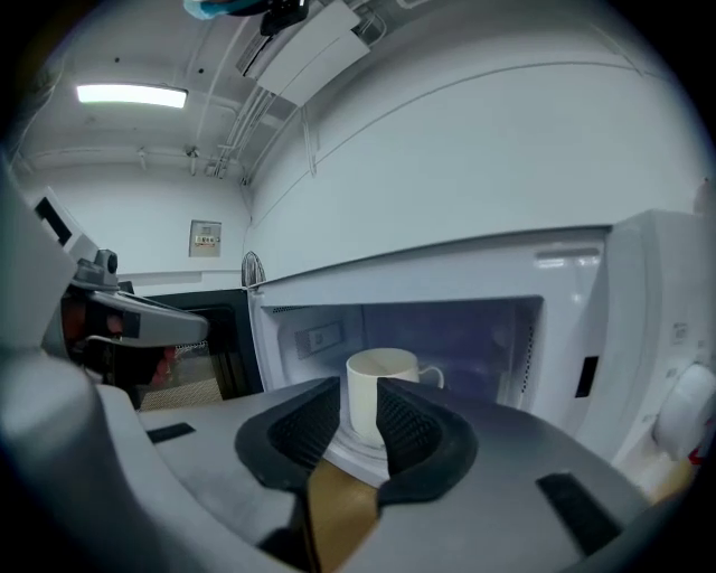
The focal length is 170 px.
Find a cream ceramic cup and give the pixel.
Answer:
(364,394)

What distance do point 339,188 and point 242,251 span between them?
191.7cm

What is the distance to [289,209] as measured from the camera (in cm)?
151.0

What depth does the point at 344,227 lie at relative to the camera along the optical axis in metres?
1.061

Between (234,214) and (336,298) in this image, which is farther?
(234,214)

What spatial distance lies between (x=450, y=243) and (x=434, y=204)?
785 mm

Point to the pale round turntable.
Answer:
[356, 447]

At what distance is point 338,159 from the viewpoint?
1075 mm

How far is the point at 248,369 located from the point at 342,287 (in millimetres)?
199

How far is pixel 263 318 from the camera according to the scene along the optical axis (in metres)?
0.216

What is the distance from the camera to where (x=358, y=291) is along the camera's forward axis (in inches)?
4.44

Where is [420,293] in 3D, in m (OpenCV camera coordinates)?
(0.034, 0.003, 0.088)

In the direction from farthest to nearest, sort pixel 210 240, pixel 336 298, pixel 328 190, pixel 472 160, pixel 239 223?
pixel 239 223
pixel 210 240
pixel 328 190
pixel 472 160
pixel 336 298

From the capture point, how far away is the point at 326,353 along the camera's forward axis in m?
0.343

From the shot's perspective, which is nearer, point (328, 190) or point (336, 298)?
point (336, 298)

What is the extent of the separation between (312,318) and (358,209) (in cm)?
86.2

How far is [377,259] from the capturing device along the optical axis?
0.103 m

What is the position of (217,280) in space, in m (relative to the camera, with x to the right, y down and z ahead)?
(-1.930, -0.114, 1.938)

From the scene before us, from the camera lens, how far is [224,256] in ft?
6.554
